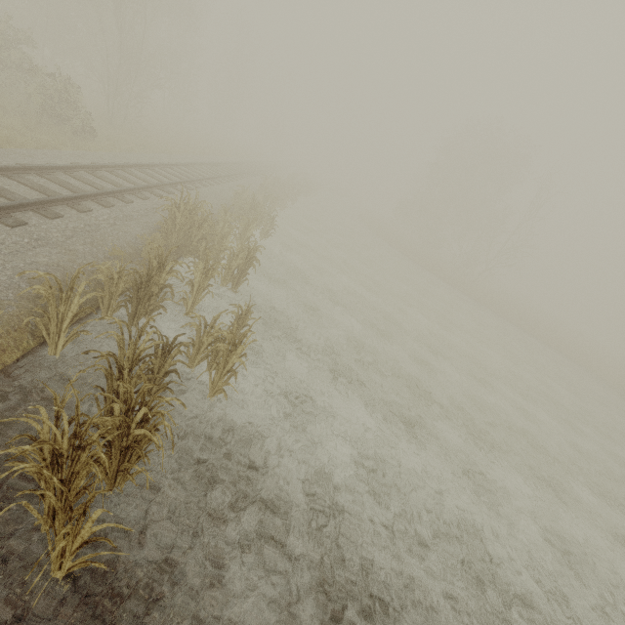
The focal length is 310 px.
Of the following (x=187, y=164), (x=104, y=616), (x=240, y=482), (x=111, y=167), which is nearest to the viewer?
(x=104, y=616)

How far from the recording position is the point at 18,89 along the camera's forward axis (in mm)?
15578

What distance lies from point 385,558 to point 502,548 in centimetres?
325

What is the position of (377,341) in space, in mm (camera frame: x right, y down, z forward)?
(2612, 1159, 12570)

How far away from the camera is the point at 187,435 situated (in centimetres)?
531

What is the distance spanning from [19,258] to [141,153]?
43.5 feet

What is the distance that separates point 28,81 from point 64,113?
4288mm

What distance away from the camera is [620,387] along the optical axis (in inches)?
1142

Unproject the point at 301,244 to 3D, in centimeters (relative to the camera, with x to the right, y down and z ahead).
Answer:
(-70, -421, 1939)

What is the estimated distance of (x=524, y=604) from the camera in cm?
572

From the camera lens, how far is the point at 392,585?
487 cm

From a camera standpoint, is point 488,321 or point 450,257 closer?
point 488,321

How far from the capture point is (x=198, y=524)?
14.1 ft

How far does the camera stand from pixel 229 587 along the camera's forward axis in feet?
12.8

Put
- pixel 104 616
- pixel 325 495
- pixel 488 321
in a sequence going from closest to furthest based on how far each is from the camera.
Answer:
1. pixel 104 616
2. pixel 325 495
3. pixel 488 321

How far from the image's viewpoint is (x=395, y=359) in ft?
39.2

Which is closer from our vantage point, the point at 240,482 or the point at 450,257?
the point at 240,482

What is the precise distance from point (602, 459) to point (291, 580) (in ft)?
51.2

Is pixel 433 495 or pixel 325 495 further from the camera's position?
pixel 433 495

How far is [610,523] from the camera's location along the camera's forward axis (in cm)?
938
